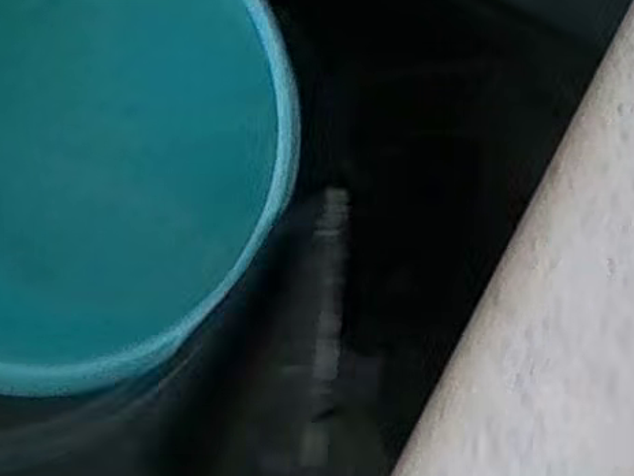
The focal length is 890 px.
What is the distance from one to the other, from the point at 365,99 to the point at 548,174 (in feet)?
0.182

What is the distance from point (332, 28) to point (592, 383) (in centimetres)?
12.4

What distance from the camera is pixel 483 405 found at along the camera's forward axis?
24.9 centimetres

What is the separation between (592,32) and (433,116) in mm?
50

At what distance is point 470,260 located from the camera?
0.804 ft

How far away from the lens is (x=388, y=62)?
24.5 centimetres

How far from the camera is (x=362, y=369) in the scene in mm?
247

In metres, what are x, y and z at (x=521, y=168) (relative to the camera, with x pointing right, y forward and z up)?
(0.057, 0.244, 0.019)

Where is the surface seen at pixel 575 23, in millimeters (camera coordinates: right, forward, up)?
(72, 241, 59)

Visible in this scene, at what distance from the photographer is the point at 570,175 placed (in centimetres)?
24.5

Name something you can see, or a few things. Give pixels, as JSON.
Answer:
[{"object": "teal bowl", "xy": [19, 115]}]

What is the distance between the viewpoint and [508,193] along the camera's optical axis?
0.801 feet

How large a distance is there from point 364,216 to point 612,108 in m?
0.076

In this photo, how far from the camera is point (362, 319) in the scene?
246 millimetres

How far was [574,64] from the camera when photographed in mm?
241
